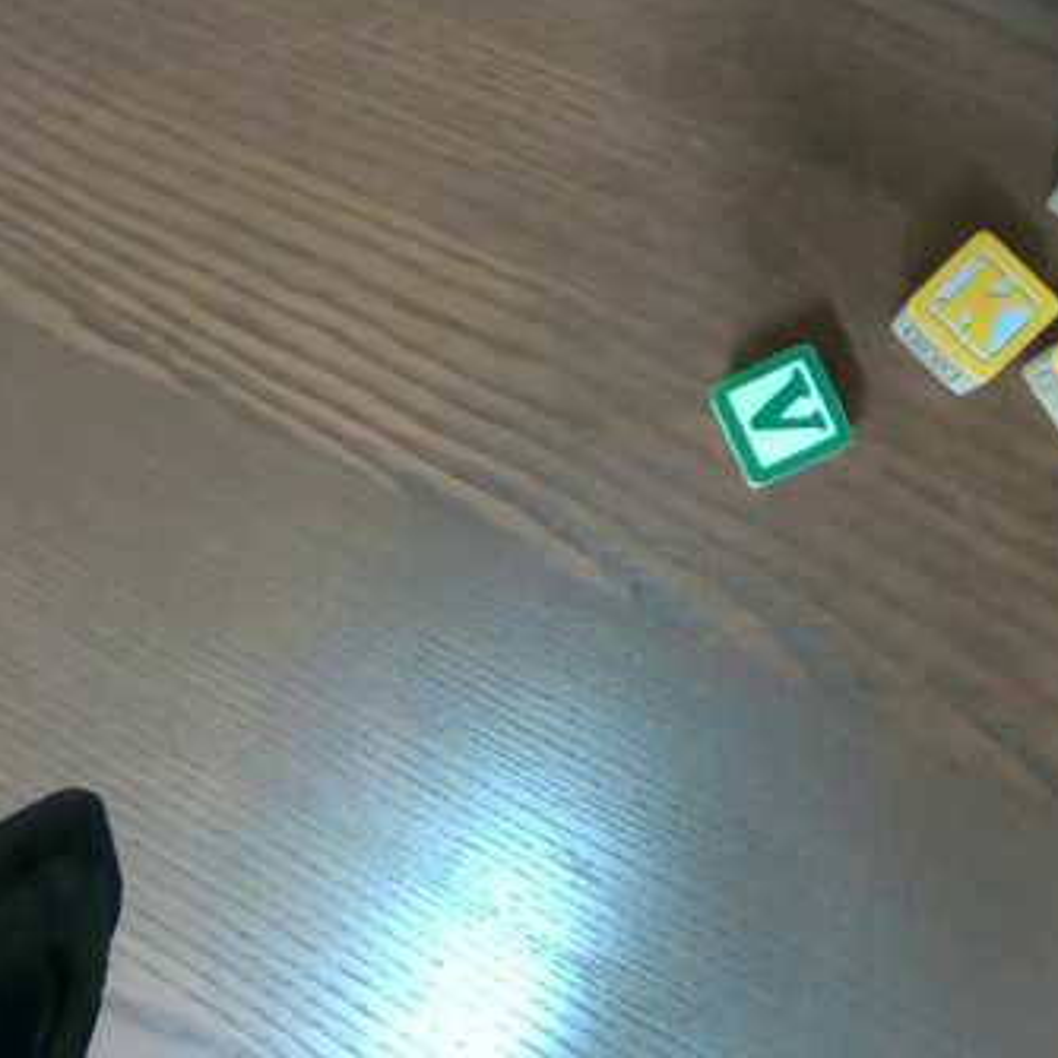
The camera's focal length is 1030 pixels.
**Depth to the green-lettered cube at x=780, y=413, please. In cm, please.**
28.0

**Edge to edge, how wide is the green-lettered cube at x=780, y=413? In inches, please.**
1.2

